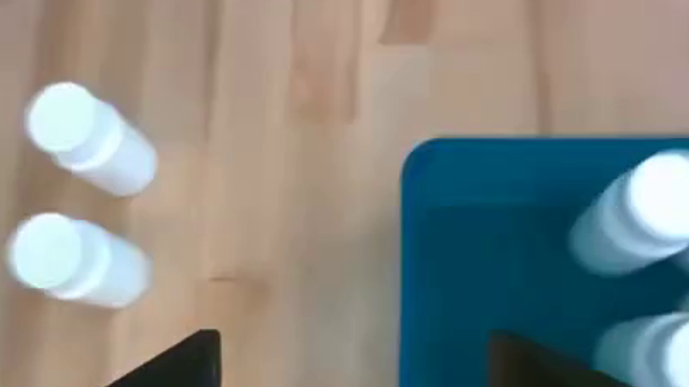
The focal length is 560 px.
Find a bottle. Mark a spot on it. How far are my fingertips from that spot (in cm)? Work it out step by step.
Where the fingertips would meet: pixel (367, 360), depth ≈ 10.9 cm
Bottle: pixel (660, 205), depth ≈ 22.4 cm
Ahead = object depth - fingertip depth = 22.4 - 10.9 = 11.5 cm
Right of the fingertips ≈ 13.0 cm
Down from the fingertips ≈ -4.3 cm
Distance = sqrt(ahead^2 + right^2 + down^2) = sqrt(11.5^2 + 13.0^2 + (-4.3)^2) = 17.9 cm
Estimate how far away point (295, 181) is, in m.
0.32
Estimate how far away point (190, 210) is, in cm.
32.7
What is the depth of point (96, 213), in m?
0.34
